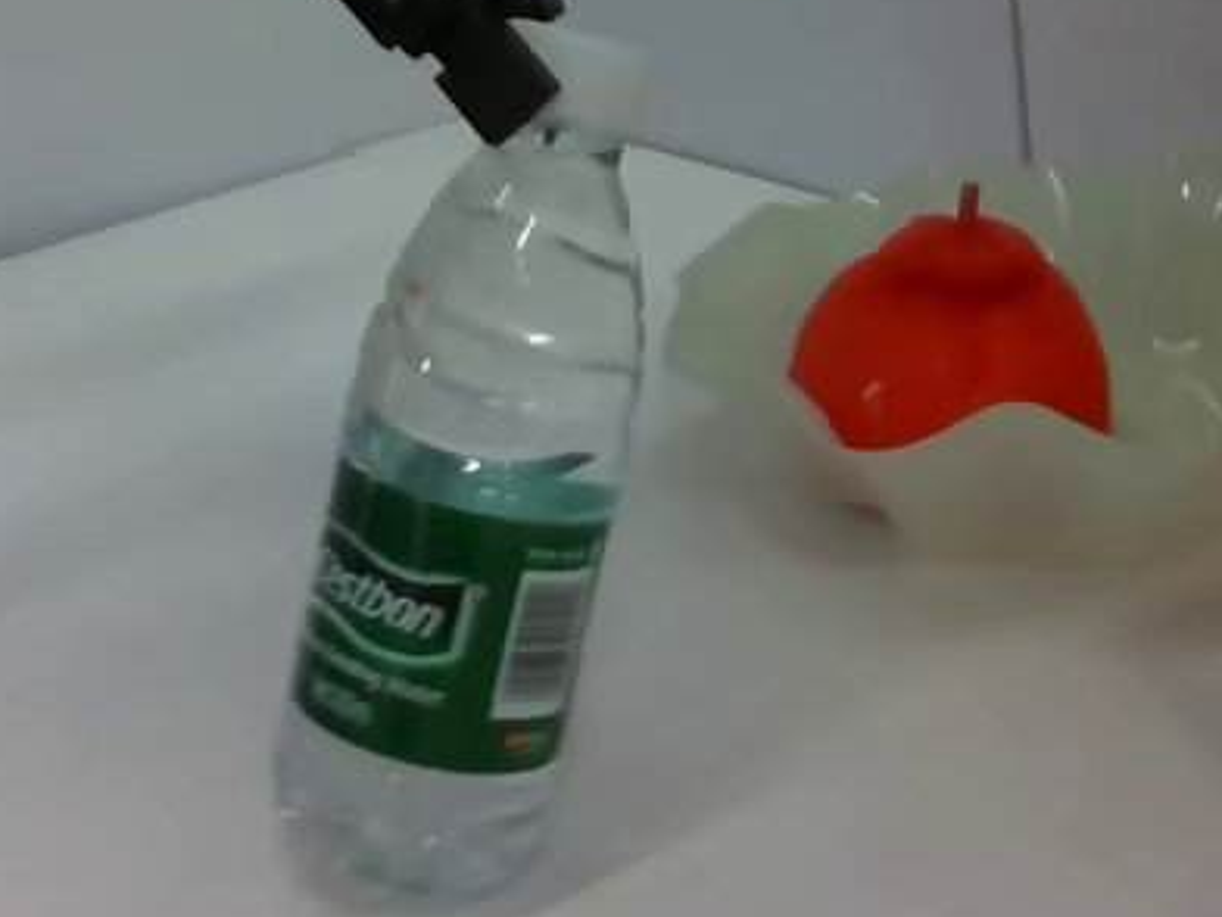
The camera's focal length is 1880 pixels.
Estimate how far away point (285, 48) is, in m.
0.999
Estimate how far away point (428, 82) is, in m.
1.041
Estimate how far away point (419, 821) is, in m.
0.397
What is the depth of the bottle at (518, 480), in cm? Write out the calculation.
True size ≈ 5.7 cm
Edge pixels: (344, 443), (615, 501)
Size in the image = √((615 − 344)² + (501 − 443)²) = 277 px
Depth = focal length × true size / size in the image = 1880 × 5.7 / 277 = 38.7 cm
